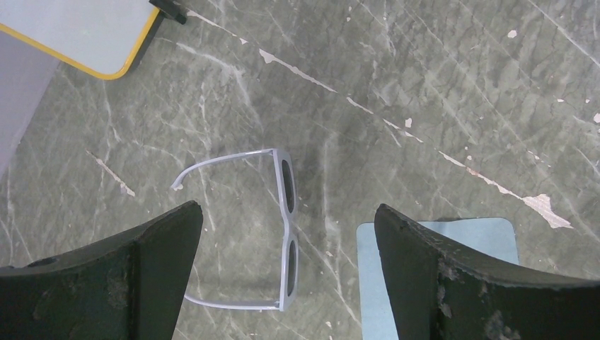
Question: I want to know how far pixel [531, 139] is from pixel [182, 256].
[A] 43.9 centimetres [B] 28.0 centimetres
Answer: B

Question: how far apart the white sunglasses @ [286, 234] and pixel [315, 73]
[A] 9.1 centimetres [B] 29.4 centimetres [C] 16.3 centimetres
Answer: C

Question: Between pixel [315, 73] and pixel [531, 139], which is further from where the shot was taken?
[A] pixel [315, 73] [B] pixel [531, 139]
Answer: A

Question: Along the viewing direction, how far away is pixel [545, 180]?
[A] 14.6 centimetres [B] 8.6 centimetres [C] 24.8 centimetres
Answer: C

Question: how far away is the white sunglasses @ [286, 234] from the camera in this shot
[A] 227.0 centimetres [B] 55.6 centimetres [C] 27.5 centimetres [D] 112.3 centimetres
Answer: C

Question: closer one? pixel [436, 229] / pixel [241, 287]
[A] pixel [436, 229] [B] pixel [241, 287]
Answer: A

